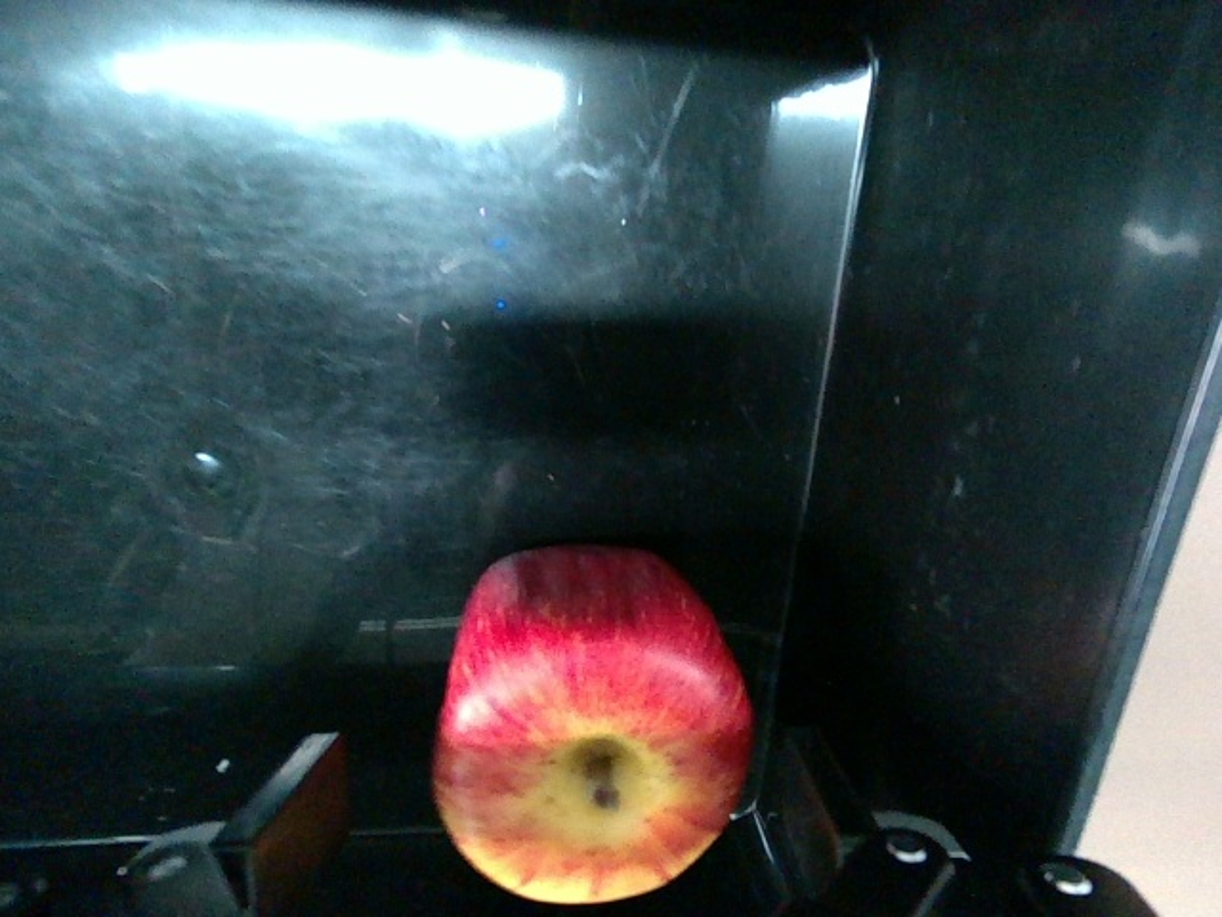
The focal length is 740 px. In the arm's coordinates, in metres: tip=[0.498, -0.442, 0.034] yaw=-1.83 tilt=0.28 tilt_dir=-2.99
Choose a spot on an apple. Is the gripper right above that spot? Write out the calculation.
Apple: pixel (592, 755)
Going straight down, the gripper lands at: (570, 746)
Gap right in the picture ≈ 0.003 m
Gap up in the picture ≈ 0.012 m
Picture right, in the arm's axes = (cos(yaw), sin(yaw)) = (cos(-1.83), sin(-1.83)) = (-0.256, -0.967)
Picture up, in the arm's axes = (-sin(yaw), cos(yaw)) = (0.967, -0.256)
Move = gap right × picture right + gap up × picture up = 0.003 × (-0.256, -0.967) + 0.012 × (0.967, -0.256) = (0.011, -0.006) m
Goal = tip + move = (0.498, -0.442) + (0.011, -0.006) = (0.509, -0.448) m
Length of the move = √(0.011² + (-0.006)²) = 0.013 m
Lined up (within 0.02 m)? 0.013 < 0.02, so yes
